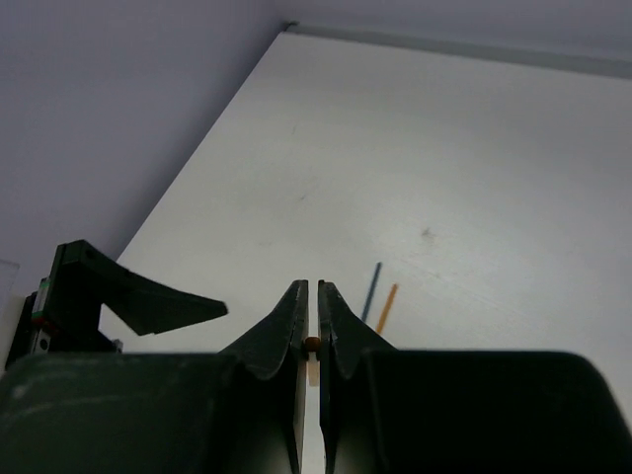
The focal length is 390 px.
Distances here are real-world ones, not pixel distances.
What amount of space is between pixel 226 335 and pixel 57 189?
0.384m

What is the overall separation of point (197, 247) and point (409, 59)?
1.438 ft

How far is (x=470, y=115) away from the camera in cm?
49.8

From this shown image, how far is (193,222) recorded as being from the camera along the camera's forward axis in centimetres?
65.5

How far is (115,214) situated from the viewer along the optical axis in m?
0.720

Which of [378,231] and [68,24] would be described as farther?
[68,24]

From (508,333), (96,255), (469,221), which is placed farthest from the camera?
(469,221)

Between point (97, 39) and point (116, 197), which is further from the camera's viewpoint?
point (116, 197)

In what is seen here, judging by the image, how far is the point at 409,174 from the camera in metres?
0.504

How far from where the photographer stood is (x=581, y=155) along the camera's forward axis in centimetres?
41.6

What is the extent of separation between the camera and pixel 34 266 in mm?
654

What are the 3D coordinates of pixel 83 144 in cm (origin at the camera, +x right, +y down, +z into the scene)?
(-37.7, -14.9, 63.5)

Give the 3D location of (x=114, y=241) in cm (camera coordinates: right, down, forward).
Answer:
(-37.7, 1.1, 73.4)

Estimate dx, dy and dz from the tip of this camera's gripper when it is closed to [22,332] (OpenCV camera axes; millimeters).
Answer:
(-167, 35, 72)

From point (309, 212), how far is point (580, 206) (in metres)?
0.320

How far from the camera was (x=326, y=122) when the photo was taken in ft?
2.002

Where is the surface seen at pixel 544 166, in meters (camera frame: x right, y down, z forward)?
(0.258, -0.077, 0.429)

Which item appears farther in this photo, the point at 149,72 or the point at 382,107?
the point at 149,72

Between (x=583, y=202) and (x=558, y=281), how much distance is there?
0.089 m

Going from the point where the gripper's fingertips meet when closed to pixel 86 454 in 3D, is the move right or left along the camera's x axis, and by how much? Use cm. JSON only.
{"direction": "left", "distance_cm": 1.7}

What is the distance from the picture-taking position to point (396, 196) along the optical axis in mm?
499

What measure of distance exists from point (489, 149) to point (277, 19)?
556 mm

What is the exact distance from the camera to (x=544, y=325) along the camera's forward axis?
0.367 m

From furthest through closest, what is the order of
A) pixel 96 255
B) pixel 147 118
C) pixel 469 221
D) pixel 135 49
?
pixel 147 118
pixel 135 49
pixel 469 221
pixel 96 255

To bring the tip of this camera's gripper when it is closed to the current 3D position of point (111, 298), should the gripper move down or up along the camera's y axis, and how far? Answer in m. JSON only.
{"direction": "down", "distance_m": 0.025}

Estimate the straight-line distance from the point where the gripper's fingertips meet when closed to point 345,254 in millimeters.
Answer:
351

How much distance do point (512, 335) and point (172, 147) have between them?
651mm
